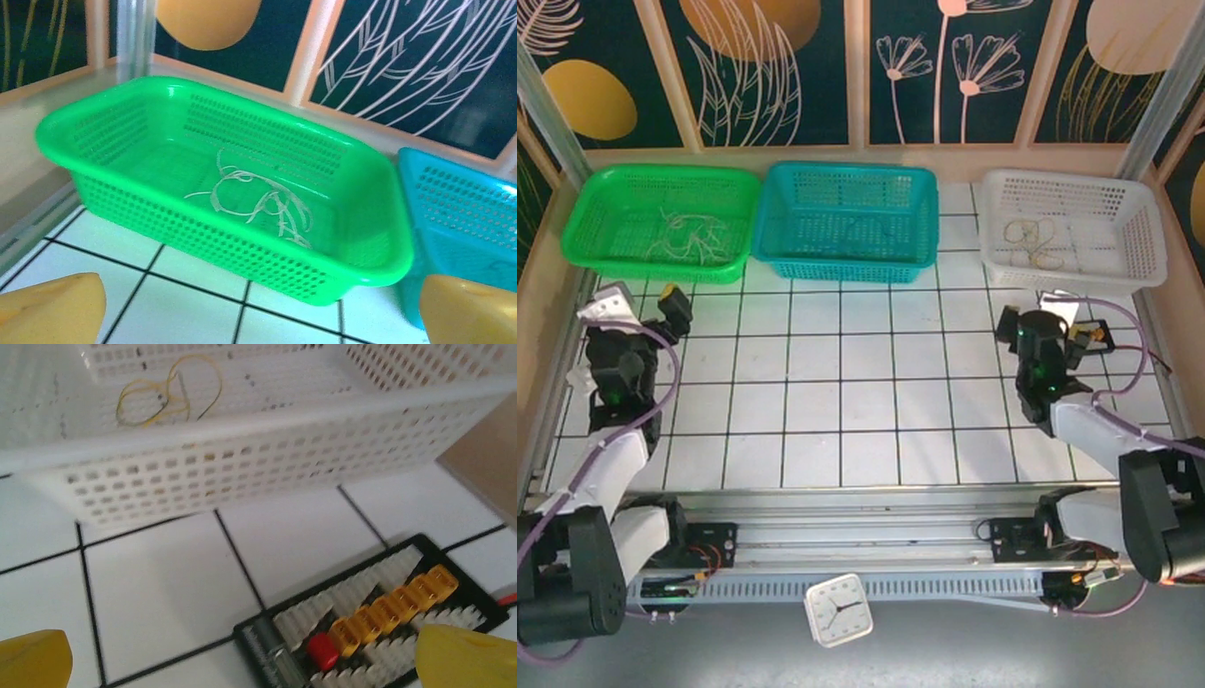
State whether the red-black lead at (507, 601) appears left or right of the gripper.
A. right B. left
Answer:
A
Report the white basket at (242, 452)'s offset above or below the gripper's aim line in the gripper frame.
Answer:
1.8 centimetres up
What's the approach distance from the fingertips to the red-black lead at (507, 601)?
A. 10.0 centimetres B. 18.3 centimetres
Answer:
A
What forward distance along the gripper's pointing direction separates the fingertips from the white basket at (242, 452)?
A. 42.2 centimetres B. 12.4 centimetres C. 22.8 centimetres
Answer:
B
Where does the white basket at (242, 452) sit laterally compared with the fingertips?
Answer:
0.3 centimetres right
